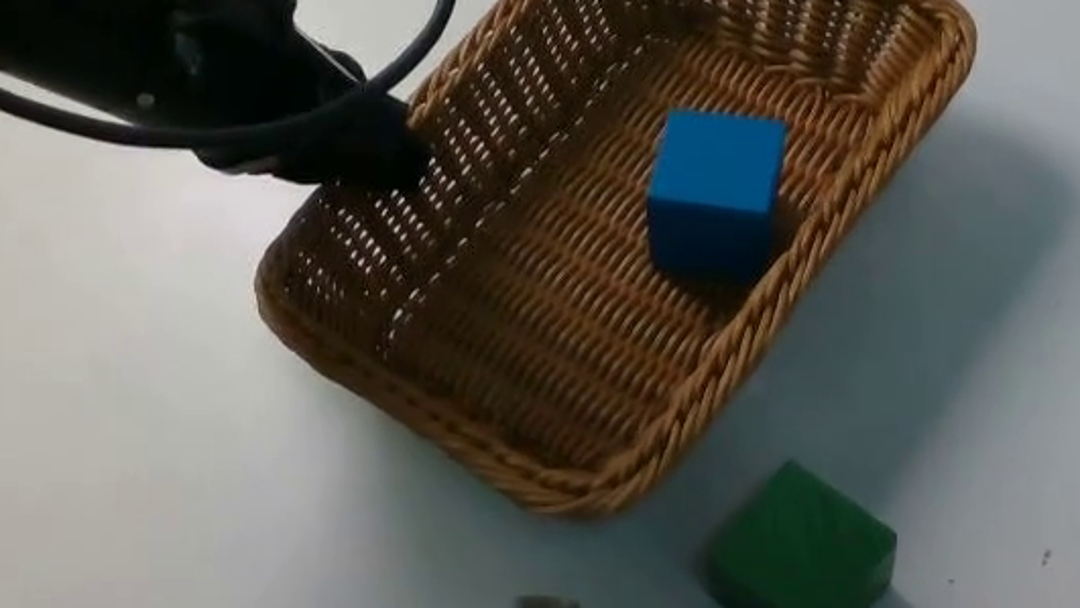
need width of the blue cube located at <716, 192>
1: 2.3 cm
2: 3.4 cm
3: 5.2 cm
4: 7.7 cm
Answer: 3
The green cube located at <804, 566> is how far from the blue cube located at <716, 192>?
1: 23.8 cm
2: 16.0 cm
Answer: 2
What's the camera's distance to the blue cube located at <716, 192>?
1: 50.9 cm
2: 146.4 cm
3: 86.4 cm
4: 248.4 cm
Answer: 1
